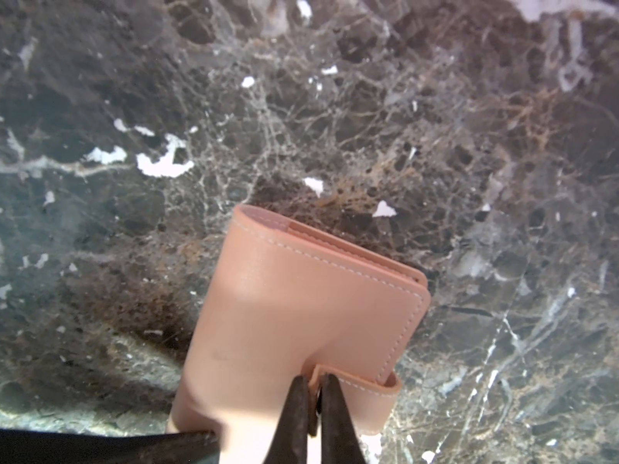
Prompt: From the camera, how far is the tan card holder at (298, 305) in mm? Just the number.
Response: 86

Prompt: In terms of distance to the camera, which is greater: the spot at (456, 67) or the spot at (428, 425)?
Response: spot at (428, 425)

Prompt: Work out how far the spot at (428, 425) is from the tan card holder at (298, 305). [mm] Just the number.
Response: 89

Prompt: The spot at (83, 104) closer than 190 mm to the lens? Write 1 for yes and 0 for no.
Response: 1

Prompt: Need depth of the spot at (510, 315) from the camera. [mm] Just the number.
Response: 107

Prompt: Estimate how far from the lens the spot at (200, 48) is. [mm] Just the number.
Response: 92

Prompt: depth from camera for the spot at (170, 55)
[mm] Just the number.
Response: 93

